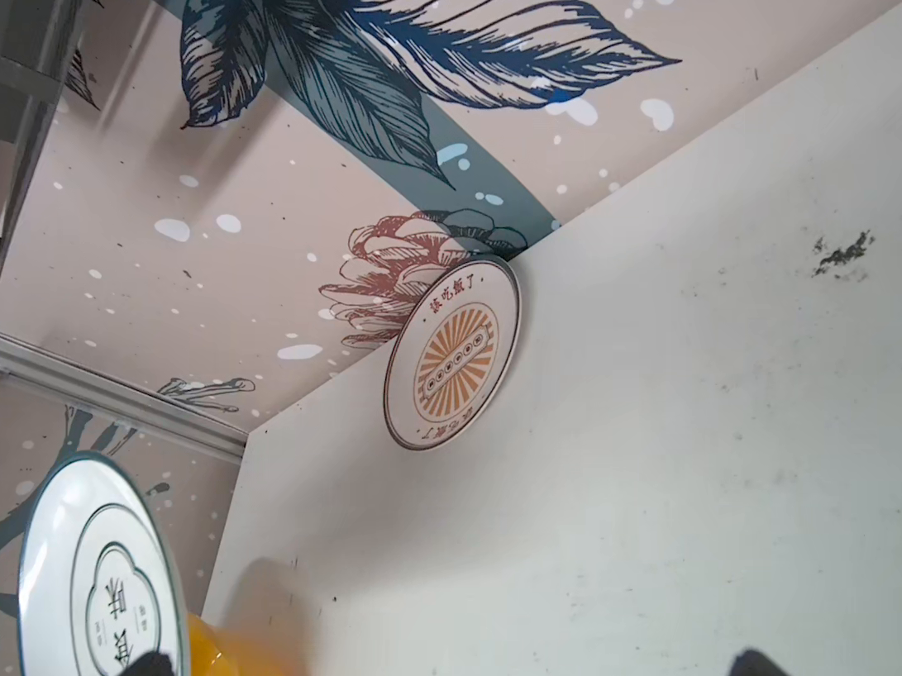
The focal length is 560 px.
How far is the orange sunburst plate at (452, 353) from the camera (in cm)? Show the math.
Real span ≈ 17.8 cm
Opposite edges: (409, 449), (497, 258)
Span in pixels = √((497 − 409)² + (449 − 258)²) = 210 px
Distance from the camera = focal length × real span ÷ span in pixels = 560 × 17.8 ÷ 210 = 47.5 cm
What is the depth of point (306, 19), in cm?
38.3
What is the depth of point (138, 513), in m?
0.26
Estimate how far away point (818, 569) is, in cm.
24.5
